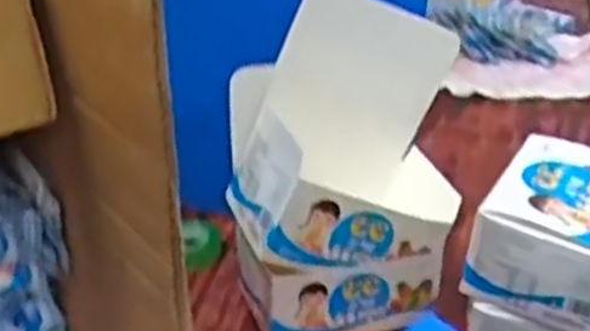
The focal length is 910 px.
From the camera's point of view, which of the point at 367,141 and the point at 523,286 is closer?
the point at 523,286

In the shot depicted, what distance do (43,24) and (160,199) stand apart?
0.390 feet

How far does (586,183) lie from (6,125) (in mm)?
420

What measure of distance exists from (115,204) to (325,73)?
0.304m

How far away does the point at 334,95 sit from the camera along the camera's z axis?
763mm

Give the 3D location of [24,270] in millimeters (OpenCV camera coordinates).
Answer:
(-164, 64, 564)

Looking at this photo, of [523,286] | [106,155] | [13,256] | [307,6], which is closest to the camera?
[106,155]

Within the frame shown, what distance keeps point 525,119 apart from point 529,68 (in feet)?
0.673

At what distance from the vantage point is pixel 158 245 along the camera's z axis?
18.56 inches

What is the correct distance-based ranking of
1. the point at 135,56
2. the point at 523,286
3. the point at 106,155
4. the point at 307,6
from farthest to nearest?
the point at 307,6, the point at 523,286, the point at 106,155, the point at 135,56

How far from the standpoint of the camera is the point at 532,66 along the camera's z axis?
1.317 m

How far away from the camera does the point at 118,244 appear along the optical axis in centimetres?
51.4

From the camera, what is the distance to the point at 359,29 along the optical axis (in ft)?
2.424

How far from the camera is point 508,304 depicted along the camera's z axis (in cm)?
66.3

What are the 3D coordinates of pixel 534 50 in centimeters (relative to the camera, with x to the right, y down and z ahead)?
(34.6, -16.7, 130.3)

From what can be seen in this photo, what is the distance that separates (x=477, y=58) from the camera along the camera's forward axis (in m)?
1.315

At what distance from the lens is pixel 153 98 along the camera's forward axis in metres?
0.419

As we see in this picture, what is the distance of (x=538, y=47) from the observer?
51.11 inches

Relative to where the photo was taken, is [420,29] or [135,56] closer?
[135,56]

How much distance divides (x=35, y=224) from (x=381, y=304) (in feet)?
0.914

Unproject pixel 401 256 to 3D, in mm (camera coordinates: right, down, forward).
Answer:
(83, 71, 713)

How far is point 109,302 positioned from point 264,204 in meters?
0.179

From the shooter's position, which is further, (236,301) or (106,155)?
(236,301)
